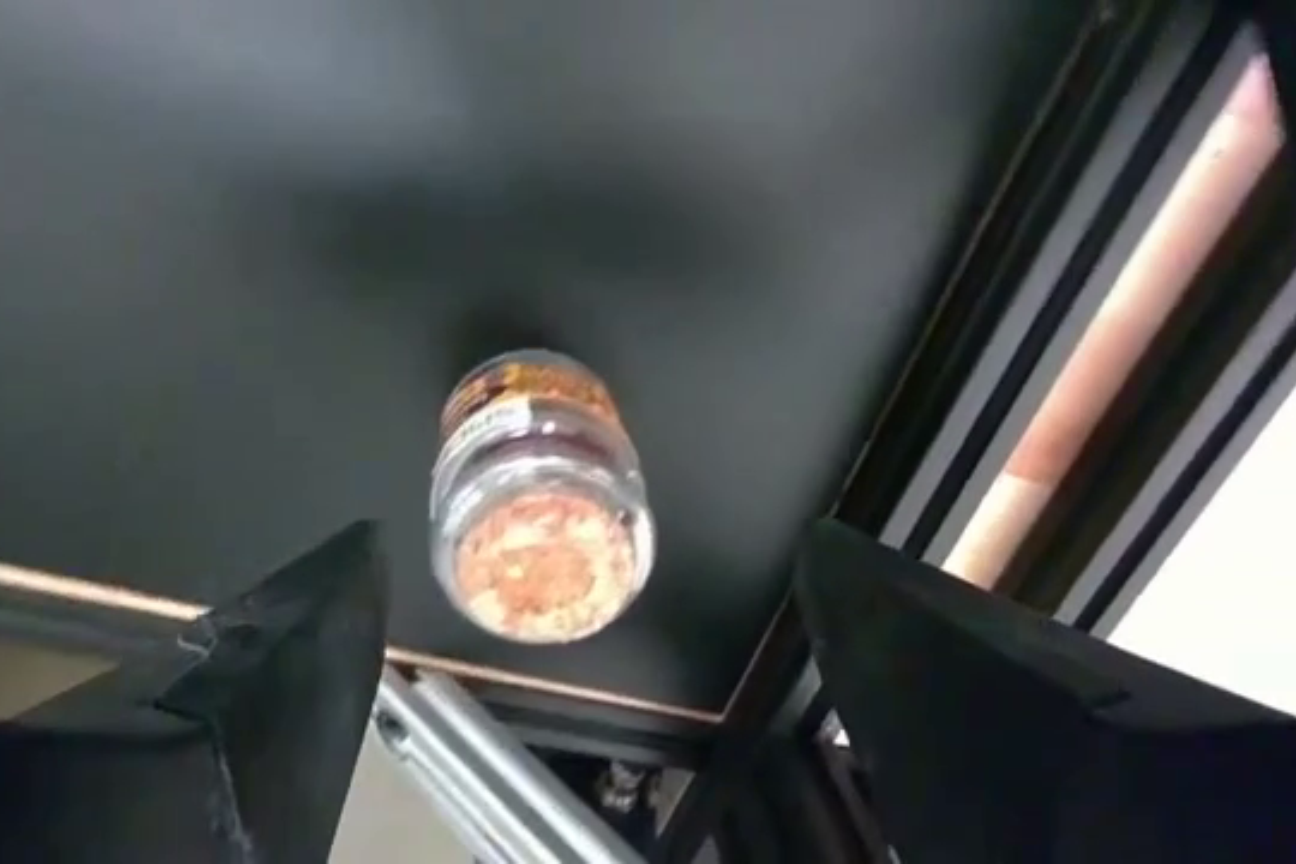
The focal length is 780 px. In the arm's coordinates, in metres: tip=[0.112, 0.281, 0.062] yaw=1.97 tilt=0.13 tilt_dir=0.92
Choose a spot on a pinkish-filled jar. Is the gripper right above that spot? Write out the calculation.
Pinkish-filled jar: pixel (543, 490)
Where the gripper would land: (583, 435)
Offset right in the image ≈ -0.008 m
Offset up in the image ≈ -0.004 m
Image right, in the arm's axes = (cos(yaw), sin(yaw)) = (cos(1.97), sin(1.97)) = (-0.389, 0.921)
Image up, in the arm's axes = (-sin(yaw), cos(yaw)) = (-0.921, -0.389)
Move = offset right × image right + offset up × image up = -0.008 × (-0.389, 0.921) + (-0.004) × (-0.921, -0.389) = (0.007, -0.006) m
Goal = tip + move = (0.112, 0.281) + (0.007, -0.006) = (0.119, 0.275) m
Length of the move = √(0.007² + (-0.006)²) = 0.009 m
Lined up (within 0.02 m)? 0.009 < 0.02, so yes
